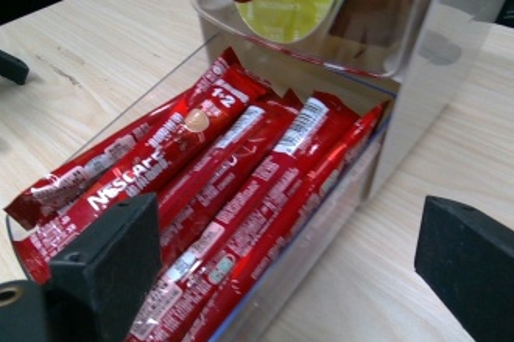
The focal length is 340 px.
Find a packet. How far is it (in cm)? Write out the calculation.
Pixel: (197, 123)
Edges: (27, 267), (248, 76)
Size in pixels = sqrt((248 - 27)^2 + (267 - 76)^2) = 292 px
Physical size: about 14.5 cm
Depth = focal length * physical size / size in pixels = 340 * 14.5 / 292 = 16.9 cm
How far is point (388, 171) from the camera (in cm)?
20.3
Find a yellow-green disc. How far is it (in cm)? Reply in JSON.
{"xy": [281, 19], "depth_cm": 14.9}
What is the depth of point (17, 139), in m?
0.291
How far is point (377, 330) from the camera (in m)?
0.175
